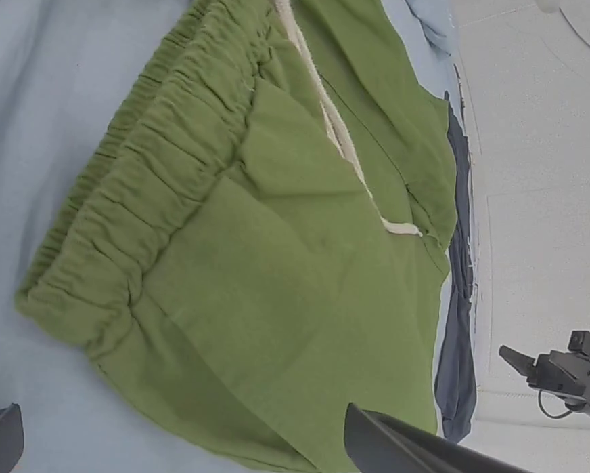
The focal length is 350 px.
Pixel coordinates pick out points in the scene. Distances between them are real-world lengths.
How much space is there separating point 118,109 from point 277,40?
0.238ft

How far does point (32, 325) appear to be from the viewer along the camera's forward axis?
0.264 feet

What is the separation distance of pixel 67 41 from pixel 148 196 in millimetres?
67

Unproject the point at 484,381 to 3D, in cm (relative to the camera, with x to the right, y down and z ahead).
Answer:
(52.4, 37.1, 89.6)

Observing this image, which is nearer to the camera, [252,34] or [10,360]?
[10,360]

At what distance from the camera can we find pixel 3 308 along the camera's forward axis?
73 millimetres

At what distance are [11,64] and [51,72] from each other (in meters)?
0.014

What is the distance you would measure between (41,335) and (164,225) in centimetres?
5.0

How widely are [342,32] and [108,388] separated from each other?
0.758 feet

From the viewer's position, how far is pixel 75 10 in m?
0.096

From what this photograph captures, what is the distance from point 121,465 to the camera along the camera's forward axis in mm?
99

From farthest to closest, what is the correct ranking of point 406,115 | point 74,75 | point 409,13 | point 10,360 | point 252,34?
point 409,13 > point 406,115 > point 252,34 > point 74,75 > point 10,360

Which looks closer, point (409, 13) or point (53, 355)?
point (53, 355)

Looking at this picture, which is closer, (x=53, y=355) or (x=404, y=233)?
(x=53, y=355)

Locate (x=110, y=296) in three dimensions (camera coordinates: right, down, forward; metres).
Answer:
(-0.051, 0.017, 0.088)

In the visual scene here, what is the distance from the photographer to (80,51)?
9.9 cm

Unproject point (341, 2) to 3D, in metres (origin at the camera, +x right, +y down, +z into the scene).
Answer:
(0.037, -0.145, 0.204)

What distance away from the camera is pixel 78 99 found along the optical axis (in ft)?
0.322

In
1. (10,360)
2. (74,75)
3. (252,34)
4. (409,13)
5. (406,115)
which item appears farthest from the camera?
(409,13)

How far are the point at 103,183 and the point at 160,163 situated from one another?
1.7 centimetres

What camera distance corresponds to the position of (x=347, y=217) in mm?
139

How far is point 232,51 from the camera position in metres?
0.111

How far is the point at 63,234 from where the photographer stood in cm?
8.5
